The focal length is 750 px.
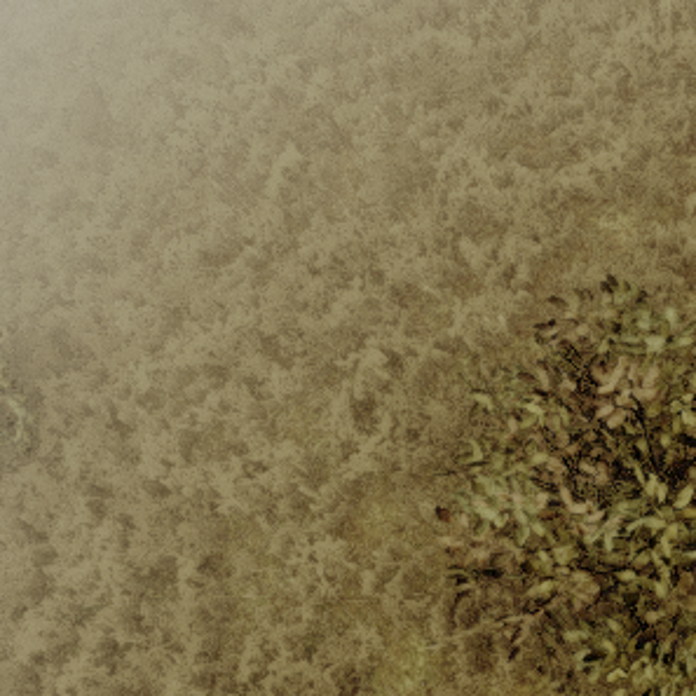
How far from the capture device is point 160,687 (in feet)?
21.6

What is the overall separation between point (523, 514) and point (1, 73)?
14.2m

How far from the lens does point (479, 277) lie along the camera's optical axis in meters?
7.00

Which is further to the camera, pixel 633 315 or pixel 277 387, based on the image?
pixel 277 387

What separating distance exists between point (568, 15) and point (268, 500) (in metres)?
5.53

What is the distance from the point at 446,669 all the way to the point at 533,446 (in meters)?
2.65

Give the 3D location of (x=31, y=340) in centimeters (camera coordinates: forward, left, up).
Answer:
(923, 407, 8)

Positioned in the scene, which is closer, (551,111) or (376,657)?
(376,657)

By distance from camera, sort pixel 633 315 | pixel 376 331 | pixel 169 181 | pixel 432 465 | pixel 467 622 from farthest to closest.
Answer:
pixel 169 181
pixel 376 331
pixel 432 465
pixel 467 622
pixel 633 315

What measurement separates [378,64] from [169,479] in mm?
5297

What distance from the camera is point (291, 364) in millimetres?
7872

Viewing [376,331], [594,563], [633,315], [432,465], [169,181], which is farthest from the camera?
[169,181]

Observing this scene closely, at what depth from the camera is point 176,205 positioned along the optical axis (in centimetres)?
969

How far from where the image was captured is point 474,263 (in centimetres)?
700

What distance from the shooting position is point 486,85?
780cm

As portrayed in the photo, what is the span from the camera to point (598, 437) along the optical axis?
411cm

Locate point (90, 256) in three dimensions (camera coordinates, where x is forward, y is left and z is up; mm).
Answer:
(10288, 3655, 1265)

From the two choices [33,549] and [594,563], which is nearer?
[594,563]

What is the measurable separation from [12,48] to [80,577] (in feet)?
39.8

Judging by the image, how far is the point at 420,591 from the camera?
6134 millimetres

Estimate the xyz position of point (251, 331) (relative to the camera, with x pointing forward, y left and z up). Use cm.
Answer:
(812, 108, 16)

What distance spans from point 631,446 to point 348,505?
336cm

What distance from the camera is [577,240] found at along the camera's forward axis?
273 inches
